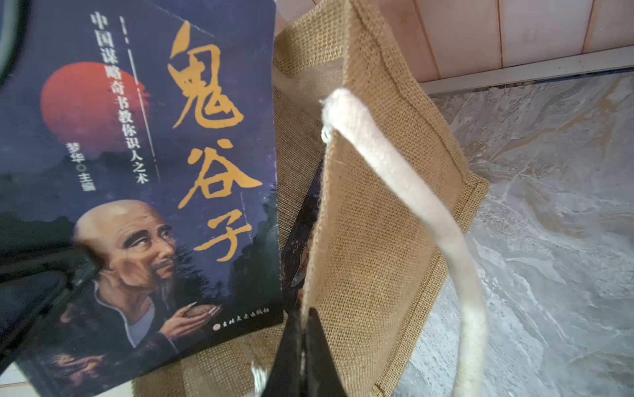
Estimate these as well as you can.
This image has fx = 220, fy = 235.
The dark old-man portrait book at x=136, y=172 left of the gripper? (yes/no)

Yes.

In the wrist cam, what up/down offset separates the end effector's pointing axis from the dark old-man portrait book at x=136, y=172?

Up by 5.3 cm.

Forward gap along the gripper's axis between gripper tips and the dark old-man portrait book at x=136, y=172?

Roughly 2.9 cm.

